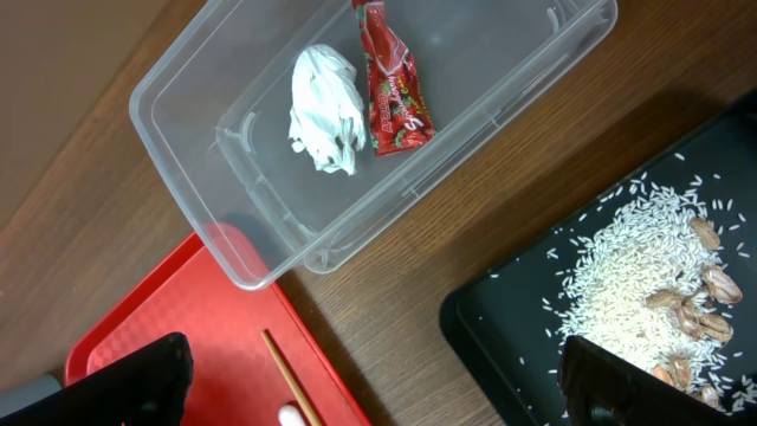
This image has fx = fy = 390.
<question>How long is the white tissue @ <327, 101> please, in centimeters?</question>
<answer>Approximately 10.0 cm.</answer>
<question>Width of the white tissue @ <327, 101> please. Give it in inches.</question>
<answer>Roughly 2.3 in.</answer>
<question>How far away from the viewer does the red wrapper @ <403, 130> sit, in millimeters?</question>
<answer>Somewhere near 301 mm.</answer>
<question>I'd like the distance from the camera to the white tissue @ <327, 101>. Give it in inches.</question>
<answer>It's roughly 12.4 in from the lens.</answer>
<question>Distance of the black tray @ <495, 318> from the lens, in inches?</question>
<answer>It's 12.0 in away.</answer>
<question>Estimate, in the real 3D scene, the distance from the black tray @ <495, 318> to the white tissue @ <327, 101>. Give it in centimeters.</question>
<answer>Around 22.3 cm, point to point.</answer>
